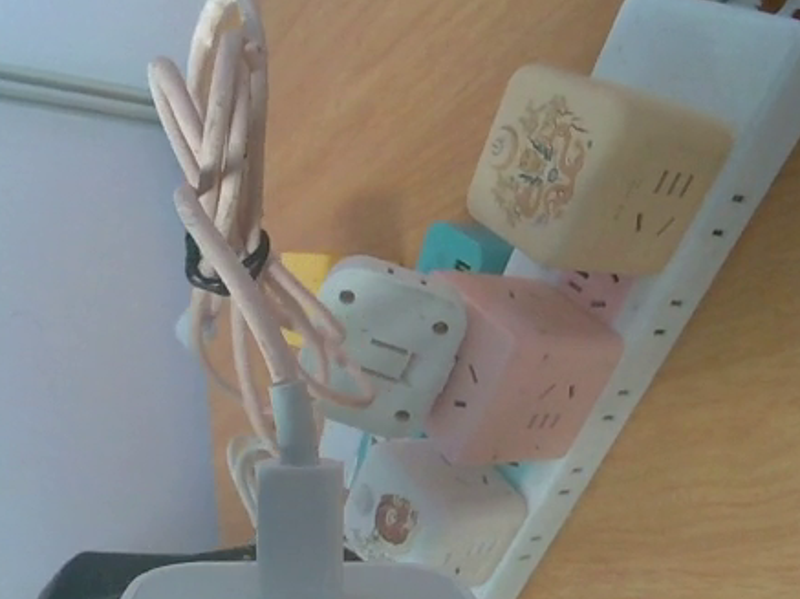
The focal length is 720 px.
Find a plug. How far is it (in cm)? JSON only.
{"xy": [597, 173], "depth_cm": 22.0}
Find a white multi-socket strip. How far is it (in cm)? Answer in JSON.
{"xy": [755, 68], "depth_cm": 23.1}
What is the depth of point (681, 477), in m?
0.29
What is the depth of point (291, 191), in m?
0.58
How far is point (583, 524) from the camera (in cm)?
33.4
